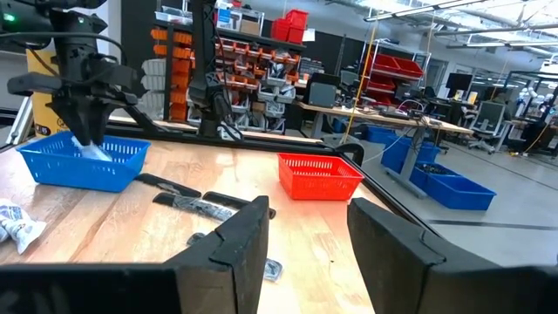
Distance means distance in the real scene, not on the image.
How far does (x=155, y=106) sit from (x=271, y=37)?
1.281 metres

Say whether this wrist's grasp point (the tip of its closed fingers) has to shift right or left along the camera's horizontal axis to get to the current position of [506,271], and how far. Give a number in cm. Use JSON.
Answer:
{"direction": "right", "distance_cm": 2.2}

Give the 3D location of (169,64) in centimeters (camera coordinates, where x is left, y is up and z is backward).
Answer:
(97.6, 83.9, -248.3)

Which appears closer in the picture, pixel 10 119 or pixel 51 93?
pixel 51 93

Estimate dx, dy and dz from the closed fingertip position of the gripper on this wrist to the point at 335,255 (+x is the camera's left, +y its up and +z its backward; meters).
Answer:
(-0.066, -0.116, -0.287)

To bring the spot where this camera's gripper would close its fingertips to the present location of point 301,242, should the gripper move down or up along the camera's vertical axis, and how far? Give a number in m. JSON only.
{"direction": "down", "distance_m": 0.102}

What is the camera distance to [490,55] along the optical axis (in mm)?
4784

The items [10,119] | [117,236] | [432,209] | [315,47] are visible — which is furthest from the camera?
[315,47]

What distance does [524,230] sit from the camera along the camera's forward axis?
8.907 feet

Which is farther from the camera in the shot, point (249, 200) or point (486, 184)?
point (486, 184)

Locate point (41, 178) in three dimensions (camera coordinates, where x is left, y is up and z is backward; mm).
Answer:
(359, -28, -421)

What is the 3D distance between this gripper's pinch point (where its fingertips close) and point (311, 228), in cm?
35.7

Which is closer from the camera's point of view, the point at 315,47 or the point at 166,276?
the point at 166,276

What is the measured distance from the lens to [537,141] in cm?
533.9

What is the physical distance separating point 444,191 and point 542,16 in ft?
11.726

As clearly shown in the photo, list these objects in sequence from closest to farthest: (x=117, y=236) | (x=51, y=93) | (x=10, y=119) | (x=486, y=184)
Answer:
1. (x=117, y=236)
2. (x=51, y=93)
3. (x=10, y=119)
4. (x=486, y=184)

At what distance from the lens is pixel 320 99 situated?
2455 millimetres

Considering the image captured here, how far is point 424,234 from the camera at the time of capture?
7.2 cm

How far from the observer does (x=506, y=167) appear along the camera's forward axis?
16.356 ft

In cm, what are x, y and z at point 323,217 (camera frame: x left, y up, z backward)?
(-7.4, -10.1, -49.3)

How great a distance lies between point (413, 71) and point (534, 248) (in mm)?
2709

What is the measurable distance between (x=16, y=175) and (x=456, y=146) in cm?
638.8

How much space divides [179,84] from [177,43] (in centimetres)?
34.5

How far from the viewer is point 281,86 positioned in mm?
2420

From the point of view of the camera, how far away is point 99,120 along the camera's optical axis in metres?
0.463

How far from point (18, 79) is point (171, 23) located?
235.3 cm

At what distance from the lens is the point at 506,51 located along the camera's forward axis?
4.730 m
